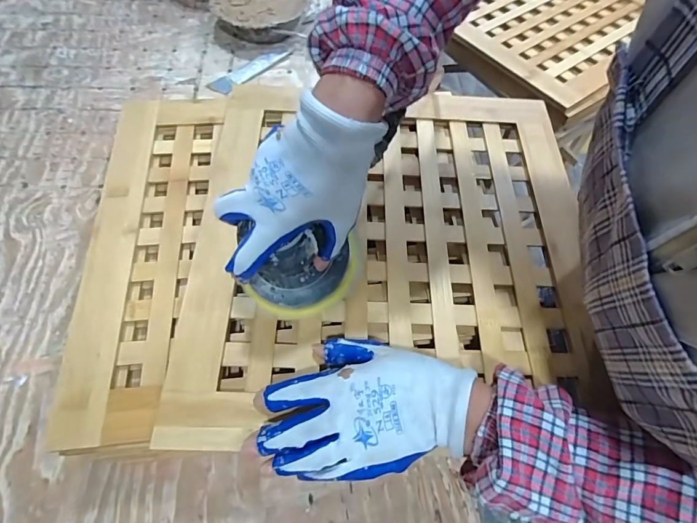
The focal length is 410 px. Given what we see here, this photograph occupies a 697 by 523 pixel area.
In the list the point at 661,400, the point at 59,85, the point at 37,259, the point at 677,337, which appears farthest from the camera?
the point at 59,85

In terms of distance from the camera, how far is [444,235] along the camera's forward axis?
0.43 m

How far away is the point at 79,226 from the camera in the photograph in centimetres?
52.5

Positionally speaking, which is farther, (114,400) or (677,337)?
(114,400)

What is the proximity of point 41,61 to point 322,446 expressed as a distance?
76.6cm

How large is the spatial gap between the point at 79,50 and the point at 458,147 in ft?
2.16

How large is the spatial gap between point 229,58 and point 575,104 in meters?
0.59

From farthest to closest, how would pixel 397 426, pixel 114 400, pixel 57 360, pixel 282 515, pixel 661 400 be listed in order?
pixel 57 360, pixel 282 515, pixel 114 400, pixel 397 426, pixel 661 400

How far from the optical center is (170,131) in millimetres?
508

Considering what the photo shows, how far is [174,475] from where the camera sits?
0.39 m

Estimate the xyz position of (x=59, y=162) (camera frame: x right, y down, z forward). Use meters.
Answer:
(-0.409, -0.141, 0.573)

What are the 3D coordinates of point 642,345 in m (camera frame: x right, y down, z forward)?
(0.150, 0.043, 0.206)

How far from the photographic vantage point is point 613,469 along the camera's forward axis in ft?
0.82

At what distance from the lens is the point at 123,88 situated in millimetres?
651

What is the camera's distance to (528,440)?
0.27 metres

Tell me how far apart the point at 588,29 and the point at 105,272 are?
0.93m

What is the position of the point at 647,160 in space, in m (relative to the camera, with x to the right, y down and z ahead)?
(0.148, -0.050, 0.201)

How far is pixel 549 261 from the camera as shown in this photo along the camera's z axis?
42.4 cm

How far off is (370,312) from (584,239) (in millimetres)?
193

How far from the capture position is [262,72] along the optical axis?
680 millimetres

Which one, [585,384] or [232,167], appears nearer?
[585,384]

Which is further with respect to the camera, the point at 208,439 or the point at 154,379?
the point at 154,379

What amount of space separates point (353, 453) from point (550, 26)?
34.60 inches
